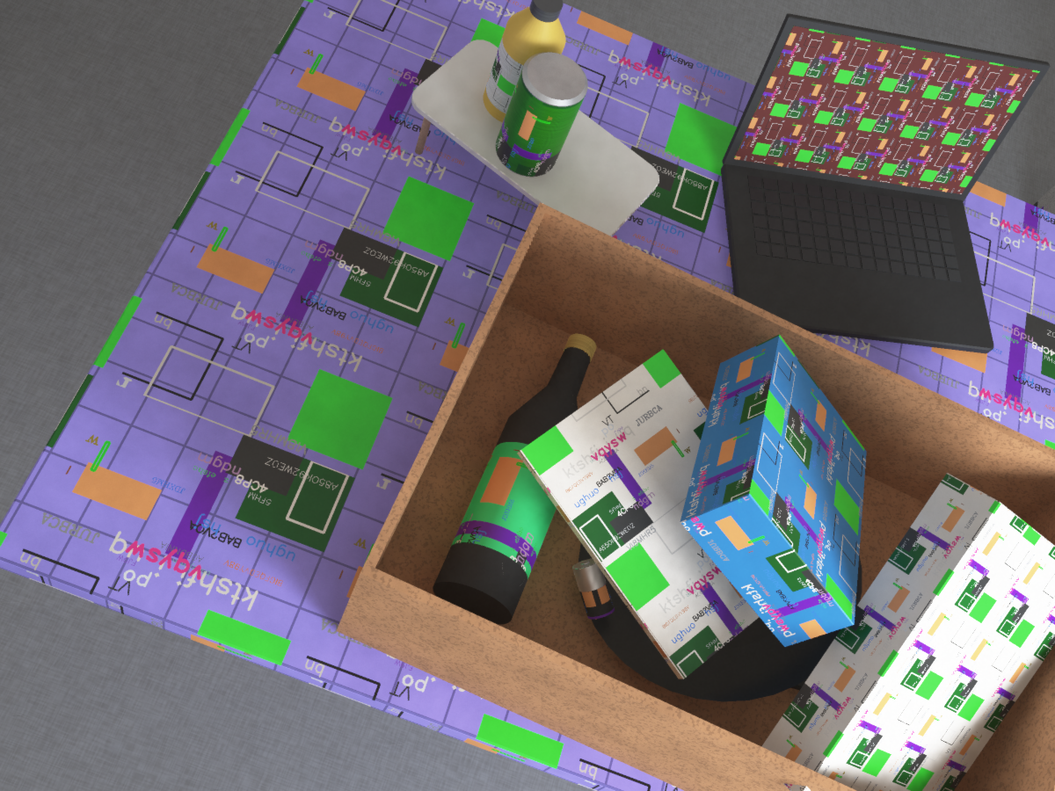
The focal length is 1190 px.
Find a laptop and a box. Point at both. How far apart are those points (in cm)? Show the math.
Laptop: pixel (868, 181), depth: about 144.0 cm
Box: pixel (780, 494), depth: about 94.4 cm
Difference in the image plane: about 40.0 cm
Depth difference = 144.0 - 94.4 = 49.6 cm
Distance = sqrt(difference in the image plane^2 + depth difference^2) = sqrt(40.0^2 + 49.6^2) = 63.7 cm
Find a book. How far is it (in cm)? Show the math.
Pixel: (638, 506)
Edges: (590, 401), (749, 623)
Apparent size = sqrt((749 - 590)^2 + (623 - 401)^2) = 273 px
Physical size: about 24.1 cm
Distance = focal length * physical size / apparent size = 1190 * 24.1 / 273 = 105.1 cm
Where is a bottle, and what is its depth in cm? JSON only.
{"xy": [511, 503], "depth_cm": 106.8}
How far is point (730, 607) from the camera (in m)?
1.04
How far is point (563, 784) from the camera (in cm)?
193.0
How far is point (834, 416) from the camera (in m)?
1.10
